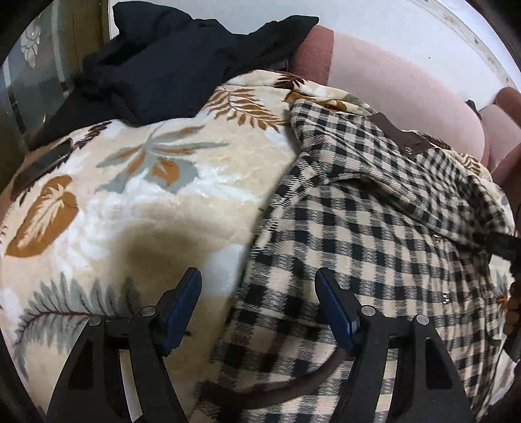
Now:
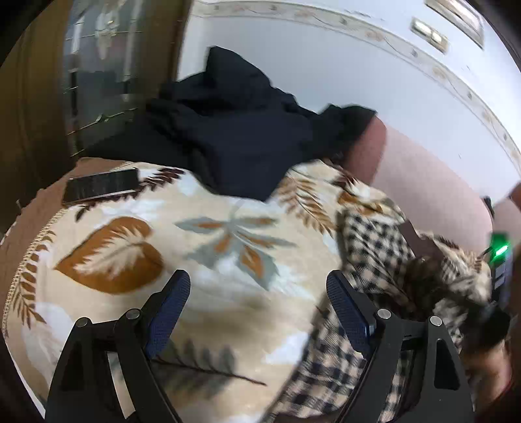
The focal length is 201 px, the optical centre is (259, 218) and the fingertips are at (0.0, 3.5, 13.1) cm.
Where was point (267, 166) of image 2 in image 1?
[189, 82]
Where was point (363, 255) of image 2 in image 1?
[318, 136]
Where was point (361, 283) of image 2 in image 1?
[321, 168]
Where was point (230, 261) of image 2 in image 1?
[140, 177]
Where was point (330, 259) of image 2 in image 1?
[277, 153]
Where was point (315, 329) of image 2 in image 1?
[254, 237]
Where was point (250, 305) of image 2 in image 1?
[154, 217]
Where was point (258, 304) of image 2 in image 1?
[163, 214]
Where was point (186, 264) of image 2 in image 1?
[97, 196]
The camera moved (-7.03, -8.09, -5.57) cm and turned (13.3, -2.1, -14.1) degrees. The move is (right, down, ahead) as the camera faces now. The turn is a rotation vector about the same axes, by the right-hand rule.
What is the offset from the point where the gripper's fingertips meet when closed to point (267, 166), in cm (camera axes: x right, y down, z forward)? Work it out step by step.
Same point in image 1: (189, 82)
Lens distortion: too large to triangulate
Depth ~ 34.9 cm
Right of the camera ~ 1.5 cm
Down from the camera ~ -9.3 cm
Offset = (right, down, depth) - fingertips = (1.5, -9.3, 34.9) - (0.0, 3.5, 13.1) = (1.5, -12.8, 21.8) cm
Between the fingers? no
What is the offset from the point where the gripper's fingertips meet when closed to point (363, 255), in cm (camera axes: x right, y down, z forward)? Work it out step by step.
Same point in image 1: (318, 136)
Lens distortion: too large to triangulate
Depth ~ 27.9 cm
Right of the camera ~ 16.3 cm
Down from the camera ~ 5.8 cm
Offset = (right, down, depth) - fingertips = (16.3, 5.8, 27.9) - (0.0, 3.5, 13.1) = (16.3, 2.3, 14.8) cm
Between the fingers? no
